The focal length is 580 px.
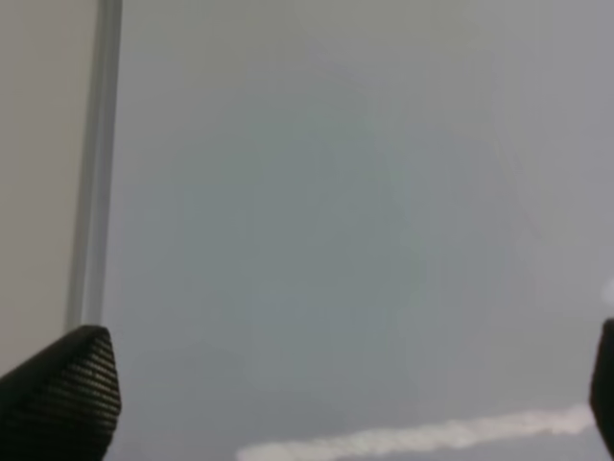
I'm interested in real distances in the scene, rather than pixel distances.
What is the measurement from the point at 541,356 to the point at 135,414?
0.280 metres

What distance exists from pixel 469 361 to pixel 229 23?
1.112 feet

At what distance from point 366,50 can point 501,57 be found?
0.112 m

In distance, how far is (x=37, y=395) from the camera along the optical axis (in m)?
0.098

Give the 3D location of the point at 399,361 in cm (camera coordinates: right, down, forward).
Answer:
(6.5, 9.3, 40.6)

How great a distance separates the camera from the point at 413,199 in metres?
0.447

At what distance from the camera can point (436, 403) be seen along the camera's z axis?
397 mm

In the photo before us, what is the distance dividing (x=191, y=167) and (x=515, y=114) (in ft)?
0.861

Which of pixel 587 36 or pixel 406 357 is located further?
pixel 587 36

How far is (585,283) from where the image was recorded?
1.405 feet

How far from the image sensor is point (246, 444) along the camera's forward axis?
38.5cm

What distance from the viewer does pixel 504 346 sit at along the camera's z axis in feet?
1.348

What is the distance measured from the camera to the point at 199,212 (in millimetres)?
444

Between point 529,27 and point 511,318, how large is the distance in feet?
0.834

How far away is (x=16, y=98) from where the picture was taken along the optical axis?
1.548 feet

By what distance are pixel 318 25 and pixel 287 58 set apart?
4.3 centimetres

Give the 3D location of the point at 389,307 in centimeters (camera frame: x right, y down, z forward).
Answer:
(6.0, 5.8, 41.8)

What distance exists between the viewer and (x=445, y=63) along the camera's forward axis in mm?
491

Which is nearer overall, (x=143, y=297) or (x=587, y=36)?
(x=143, y=297)

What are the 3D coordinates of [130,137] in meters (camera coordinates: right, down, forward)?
(-0.139, -0.071, 0.468)
